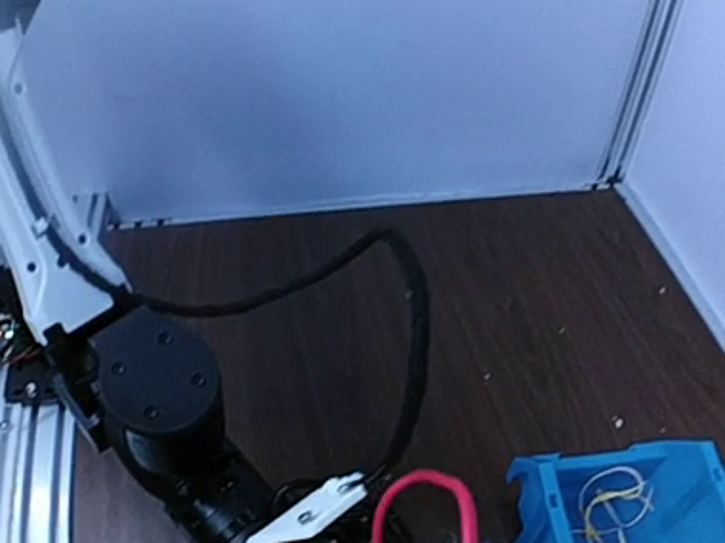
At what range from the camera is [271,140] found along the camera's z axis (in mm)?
791

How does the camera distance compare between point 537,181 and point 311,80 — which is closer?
point 311,80

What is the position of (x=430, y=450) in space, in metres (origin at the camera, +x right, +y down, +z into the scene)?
(0.059, 0.165, 0.580)

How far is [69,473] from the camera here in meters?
0.542

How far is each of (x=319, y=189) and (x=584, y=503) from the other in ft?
1.720

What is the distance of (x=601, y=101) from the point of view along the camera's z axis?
83.6 centimetres

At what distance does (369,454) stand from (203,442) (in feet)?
1.004

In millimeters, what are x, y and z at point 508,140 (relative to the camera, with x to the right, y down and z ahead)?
(198, -180, 856)

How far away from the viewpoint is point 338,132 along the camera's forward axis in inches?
31.57

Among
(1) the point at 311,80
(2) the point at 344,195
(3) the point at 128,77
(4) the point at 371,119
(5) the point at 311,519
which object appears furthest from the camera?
(2) the point at 344,195

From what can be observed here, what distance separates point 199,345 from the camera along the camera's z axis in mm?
303

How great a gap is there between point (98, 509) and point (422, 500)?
0.947 feet

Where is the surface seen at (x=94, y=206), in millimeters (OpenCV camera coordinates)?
(-350, -79, 794)

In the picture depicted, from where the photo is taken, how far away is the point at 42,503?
51.6cm

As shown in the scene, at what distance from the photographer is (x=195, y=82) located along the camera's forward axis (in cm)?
71.7

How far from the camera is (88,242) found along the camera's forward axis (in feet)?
1.161

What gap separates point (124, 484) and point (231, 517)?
273 mm

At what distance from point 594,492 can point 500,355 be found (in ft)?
0.601

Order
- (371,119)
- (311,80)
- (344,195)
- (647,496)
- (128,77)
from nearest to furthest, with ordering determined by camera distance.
1. (647,496)
2. (128,77)
3. (311,80)
4. (371,119)
5. (344,195)

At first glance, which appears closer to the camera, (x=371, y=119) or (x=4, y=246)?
(x=4, y=246)

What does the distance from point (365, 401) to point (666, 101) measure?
1.821 feet

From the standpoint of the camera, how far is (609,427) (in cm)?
59.7

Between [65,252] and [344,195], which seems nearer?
[65,252]
